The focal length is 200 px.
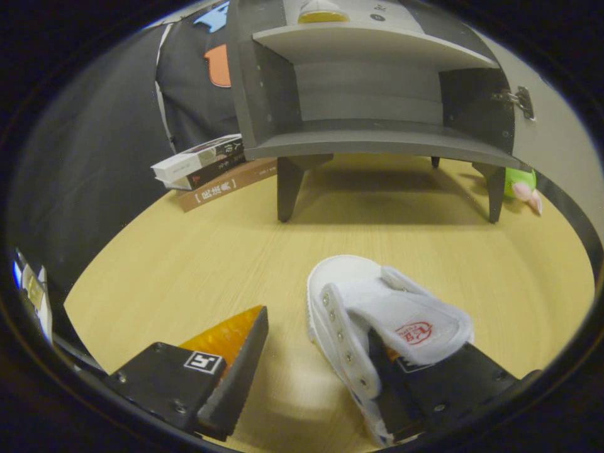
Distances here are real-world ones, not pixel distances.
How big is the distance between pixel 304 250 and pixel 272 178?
0.279 metres

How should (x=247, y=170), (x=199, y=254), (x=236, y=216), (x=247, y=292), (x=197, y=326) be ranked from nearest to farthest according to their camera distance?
(x=197, y=326), (x=247, y=292), (x=199, y=254), (x=236, y=216), (x=247, y=170)

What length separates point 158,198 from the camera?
71.2cm

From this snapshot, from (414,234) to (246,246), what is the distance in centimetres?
23.3

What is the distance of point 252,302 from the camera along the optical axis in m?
0.185

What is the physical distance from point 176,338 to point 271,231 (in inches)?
8.21

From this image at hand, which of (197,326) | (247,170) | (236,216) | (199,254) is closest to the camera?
(197,326)

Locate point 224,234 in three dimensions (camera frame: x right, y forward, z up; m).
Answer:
(-0.120, 0.298, -0.014)

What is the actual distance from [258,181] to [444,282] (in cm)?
43.3

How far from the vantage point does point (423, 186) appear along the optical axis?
0.368 metres

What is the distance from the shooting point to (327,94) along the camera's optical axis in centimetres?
35.5

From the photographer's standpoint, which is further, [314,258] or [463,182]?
[463,182]

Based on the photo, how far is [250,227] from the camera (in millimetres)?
308

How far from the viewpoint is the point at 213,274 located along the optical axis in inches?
8.81

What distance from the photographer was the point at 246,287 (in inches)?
8.03

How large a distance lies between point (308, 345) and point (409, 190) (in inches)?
14.19

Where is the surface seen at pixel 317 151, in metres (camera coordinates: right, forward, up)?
(0.017, 0.217, 0.098)

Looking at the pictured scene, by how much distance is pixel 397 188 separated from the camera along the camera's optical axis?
0.369 m

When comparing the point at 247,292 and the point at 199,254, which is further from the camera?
the point at 199,254

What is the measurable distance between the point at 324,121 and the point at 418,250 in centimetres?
32.8

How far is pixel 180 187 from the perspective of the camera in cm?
36.8

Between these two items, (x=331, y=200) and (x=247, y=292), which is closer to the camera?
(x=247, y=292)

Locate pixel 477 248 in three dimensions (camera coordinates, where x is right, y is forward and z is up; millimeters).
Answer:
(249, 203, -34)
